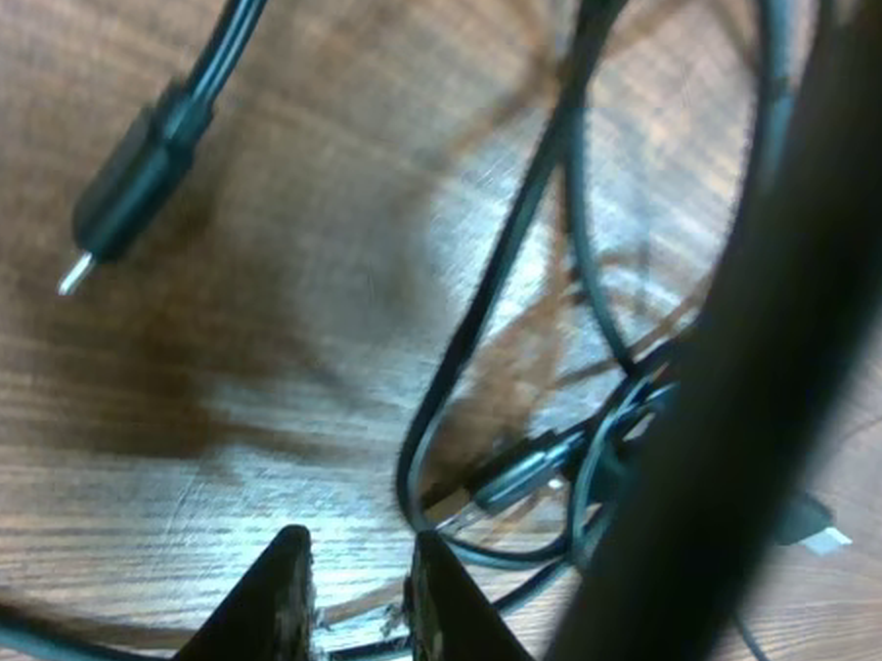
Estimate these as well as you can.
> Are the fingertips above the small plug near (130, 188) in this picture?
No.
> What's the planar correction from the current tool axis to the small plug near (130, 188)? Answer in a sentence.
In the end effector's frame, pointing the fingers straight at the small plug near (130, 188) calls for a shift of 2.9 centimeters to the left and 5.4 centimeters up.
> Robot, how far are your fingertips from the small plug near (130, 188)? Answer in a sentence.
The separation between the fingertips and the small plug near (130, 188) measures 6.2 centimeters.
